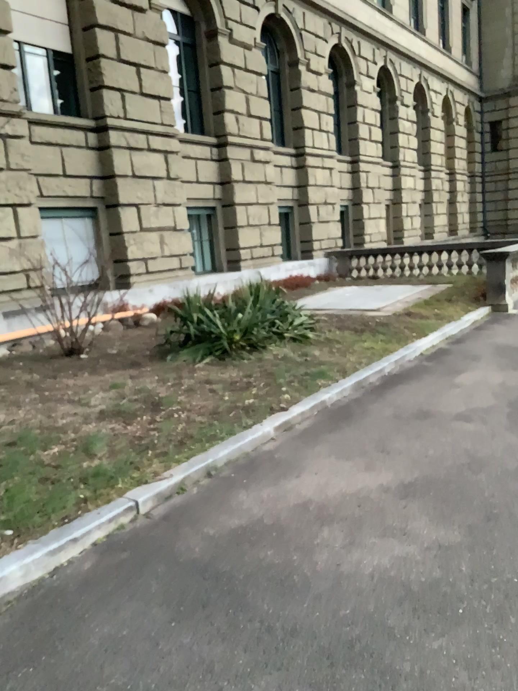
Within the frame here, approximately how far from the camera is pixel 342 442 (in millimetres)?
4301

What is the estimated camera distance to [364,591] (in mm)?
2527

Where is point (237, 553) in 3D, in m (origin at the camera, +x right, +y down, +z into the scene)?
(-0.10, 1.08, 2.88)

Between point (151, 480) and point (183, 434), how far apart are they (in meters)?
0.77

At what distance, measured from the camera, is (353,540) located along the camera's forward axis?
2.94m

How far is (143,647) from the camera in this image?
88.8 inches

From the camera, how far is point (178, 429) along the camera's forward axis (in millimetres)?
4426

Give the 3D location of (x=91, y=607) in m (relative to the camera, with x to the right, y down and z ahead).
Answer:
(-0.73, 1.18, 2.53)

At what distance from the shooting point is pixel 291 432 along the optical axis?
15.1 ft

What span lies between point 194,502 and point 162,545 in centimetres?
47

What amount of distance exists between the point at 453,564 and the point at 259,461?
1622mm

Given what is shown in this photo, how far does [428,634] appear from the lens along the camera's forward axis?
2.25 m

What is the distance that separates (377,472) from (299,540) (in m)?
0.95

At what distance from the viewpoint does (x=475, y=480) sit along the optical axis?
3.51 meters

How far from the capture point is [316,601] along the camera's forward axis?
247 centimetres

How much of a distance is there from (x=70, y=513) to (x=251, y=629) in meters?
1.36

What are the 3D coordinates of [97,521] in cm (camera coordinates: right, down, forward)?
(-88, 100, 315)
